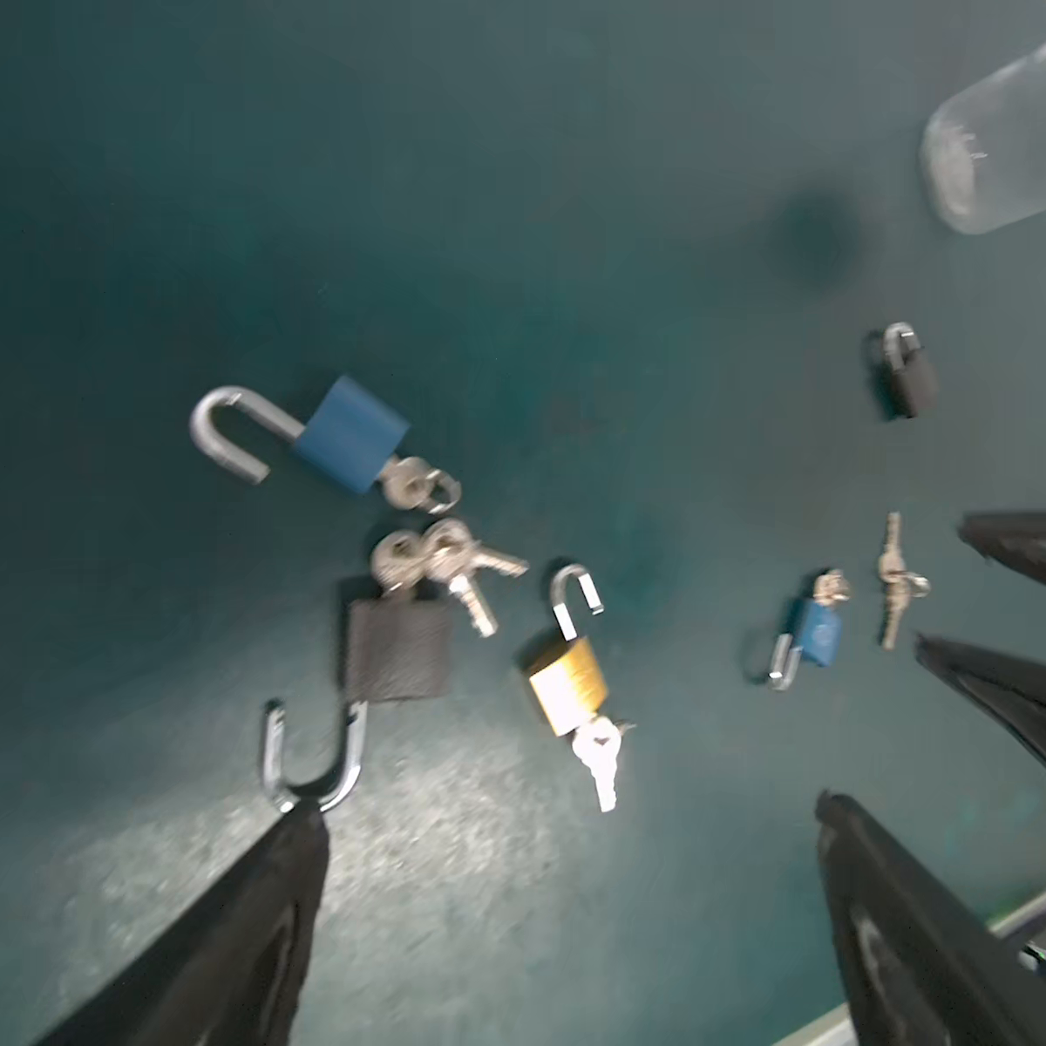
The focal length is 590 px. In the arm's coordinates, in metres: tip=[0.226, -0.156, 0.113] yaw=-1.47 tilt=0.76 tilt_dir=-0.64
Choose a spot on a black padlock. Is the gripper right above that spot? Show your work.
Black padlock: at (399, 648)
Spot straight below the gripper: (385, 702)
Error right in the image: about 0.004 m
Error up in the image: about 0.016 m
Image right, in the arm's axes = (cos(yaw), sin(yaw)) = (cos(-1.47), sin(-1.47)) = (0.101, -0.995)
Image up, in the arm's axes = (-sin(yaw), cos(yaw)) = (0.995, 0.101)
Move = error right * image right + error up * image up = 0.004 * (0.101, -0.995) + 0.016 * (0.995, 0.101) = (0.016, -0.002) m
New position = tip + move = (0.226, -0.156) + (0.016, -0.002) = (0.242, -0.158) m
Length of the move = sqrt(0.016^2 + (-0.002)^2) = 0.016 m
Lined up (within 0.02 m)? 0.016 < 0.02, so yes
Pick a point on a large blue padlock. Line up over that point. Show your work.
Large blue padlock: at (349, 434)
Spot straight below the gripper: (385, 702)
Error right in the image: about -0.012 m
Error up in the image: about 0.076 m
Image right, in the arm's axes = (cos(yaw), sin(yaw)) = (cos(-1.47), sin(-1.47)) = (0.101, -0.995)
Image up, in the arm's axes = (-sin(yaw), cos(yaw)) = (0.995, 0.101)
Move = error right * image right + error up * image up = -0.012 * (0.101, -0.995) + 0.076 * (0.995, 0.101) = (0.074, 0.020) m
New position = tip + move = (0.226, -0.156) + (0.074, 0.020) = (0.300, -0.136) m
Length of the move = sqrt(0.074^2 + 0.020^2) = 0.077 m
Lined up already (within 0.02 m)? 0.077 >= 0.02, so no
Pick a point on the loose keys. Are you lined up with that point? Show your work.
Loose keys: at (892, 580)
Spot straight below the gripper: (385, 702)
Error right in the image: about 0.292 m
Error up in the image: about 0.024 m
Image right, in the arm's axes = (cos(yaw), sin(yaw)) = (cos(-1.47), sin(-1.47)) = (0.101, -0.995)
Image up, in the arm's axes = (-sin(yaw), cos(yaw)) = (0.995, 0.101)
Move = error right * image right + error up * image up = 0.292 * (0.101, -0.995) + 0.024 * (0.995, 0.101) = (0.053, -0.288) m
New position = tip + move = (0.226, -0.156) + (0.053, -0.288) = (0.279, -0.444) m
Length of the move = sqrt(0.053^2 + (-0.288)^2) = 0.293 m
Lined up (within 0.02 m)? 0.293 >= 0.02, so no
